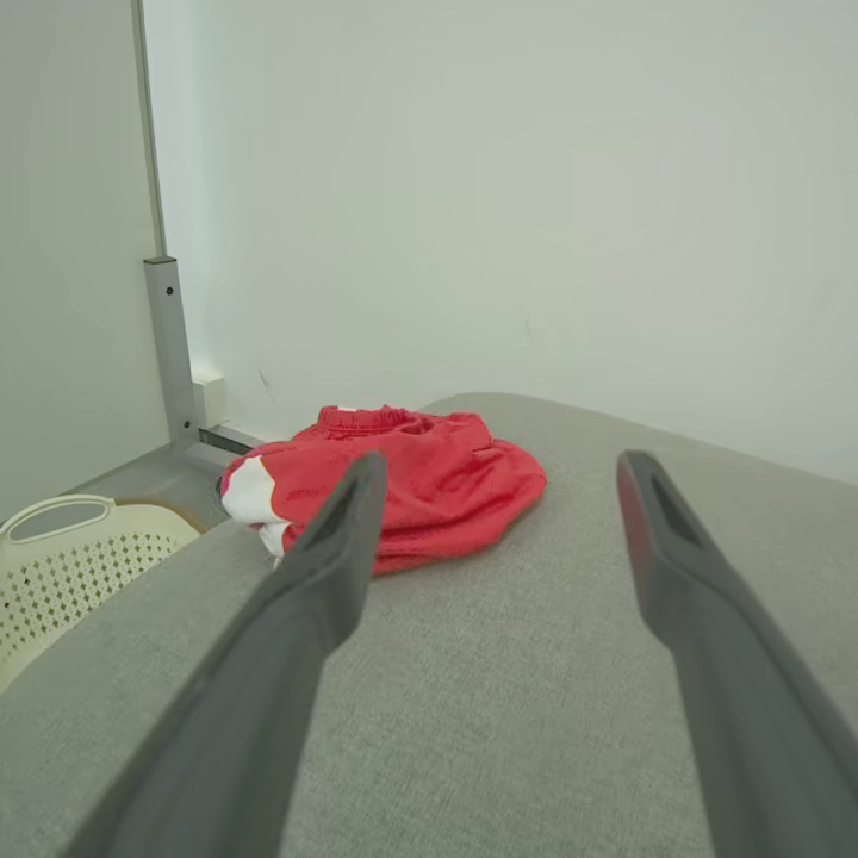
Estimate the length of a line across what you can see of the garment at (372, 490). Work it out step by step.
True span ~ 19.7 cm
Endpoints: (221, 490), (542, 490)
Apparent span = 542 - 221 = 321 px
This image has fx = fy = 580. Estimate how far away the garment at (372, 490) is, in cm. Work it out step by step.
Distance from the camera = focal length * true span / apparent span = 580 * 19.7 / 321 = 35.6 cm
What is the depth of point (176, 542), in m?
0.717
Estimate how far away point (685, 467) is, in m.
0.474
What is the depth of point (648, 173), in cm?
62.4
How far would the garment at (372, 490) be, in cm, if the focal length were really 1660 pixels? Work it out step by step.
Distance from the camera = focal length * true span / apparent span = 1660 * 19.7 / 321 = 101.9 cm
